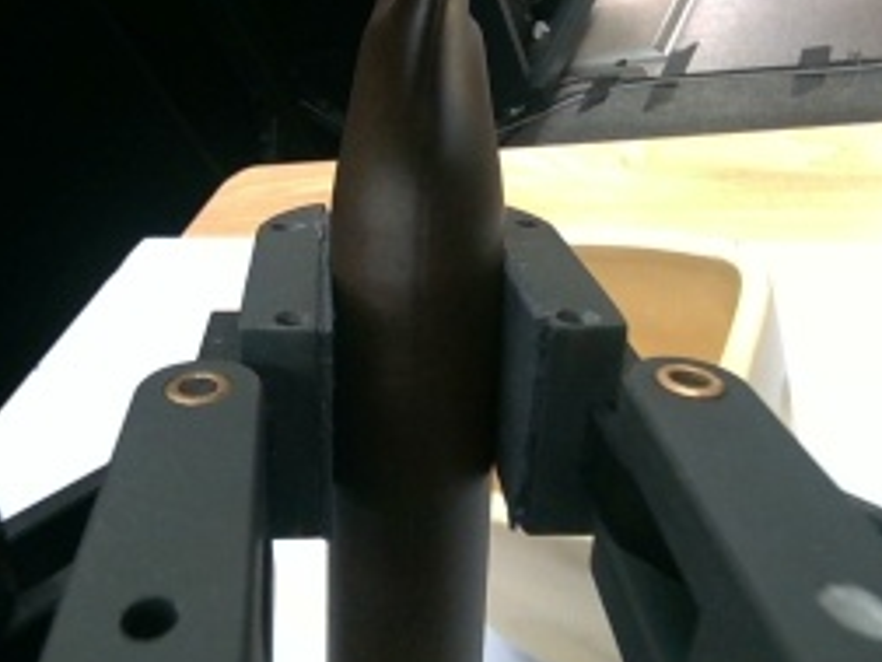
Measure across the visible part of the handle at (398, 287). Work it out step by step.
Physical size ≈ 1.9 cm
Endpoints: (334, 287), (498, 287)
Size in the image = 498 - 334 = 164 px
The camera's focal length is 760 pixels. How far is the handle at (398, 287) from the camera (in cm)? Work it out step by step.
Depth = focal length × physical size / size in the image = 760 × 1.9 / 164 = 8.8 cm
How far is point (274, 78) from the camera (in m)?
1.42
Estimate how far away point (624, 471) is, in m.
0.07
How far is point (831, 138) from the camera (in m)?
0.36
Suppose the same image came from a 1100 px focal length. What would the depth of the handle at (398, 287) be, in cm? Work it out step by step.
Depth = focal length × physical size / size in the image = 1100 × 1.9 / 164 = 12.7 cm
